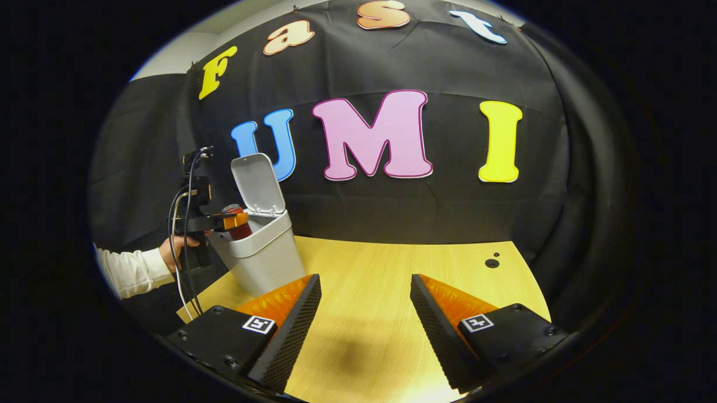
Camera-to-worktop @ x=378, y=292 range? No need to be exact. Say it as you would aloud. Answer: Fifty-one centimetres.
Out of the can @ x=241, y=233 and pixel x=291, y=156, which is closer in? Answer: The can @ x=241, y=233.
Could you estimate how far the bin @ x=267, y=254 is from the camera? No need to be exact. Say it as you would aloud. Answer: Forty-one centimetres.
Say the depth of pixel x=314, y=139. No need to be exact. Say it as you would aloud. Answer: Fifty-eight centimetres.
How far from the camera would you say pixel x=392, y=83 is? No need to be exact. Say it as you would aloud. Answer: Forty-five centimetres.
Could you tell me how far apart pixel x=473, y=240 and the worktop @ x=378, y=292 really are? No need to be exact. Say it as you would aloud. Answer: Forty-three centimetres.
